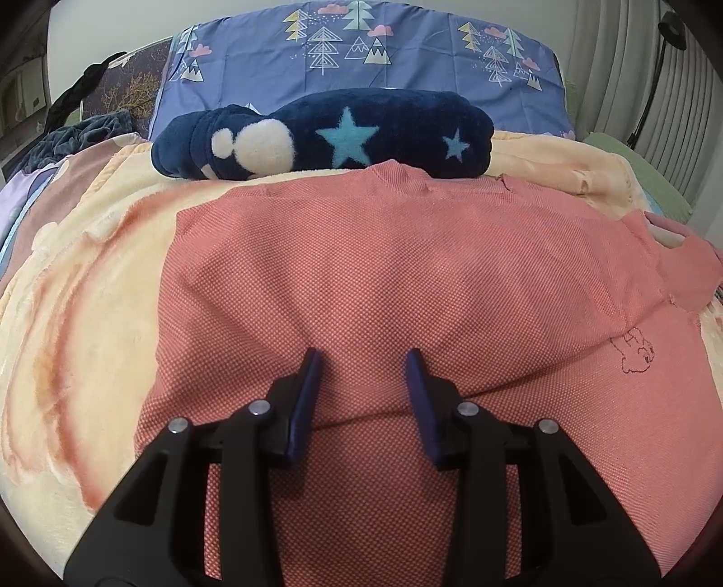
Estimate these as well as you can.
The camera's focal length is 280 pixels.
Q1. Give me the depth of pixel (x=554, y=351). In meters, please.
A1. 0.101 m.

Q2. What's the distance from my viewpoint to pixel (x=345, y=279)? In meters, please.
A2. 0.119 m.

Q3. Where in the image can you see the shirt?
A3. (x=407, y=289)

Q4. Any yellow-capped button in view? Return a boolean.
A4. False

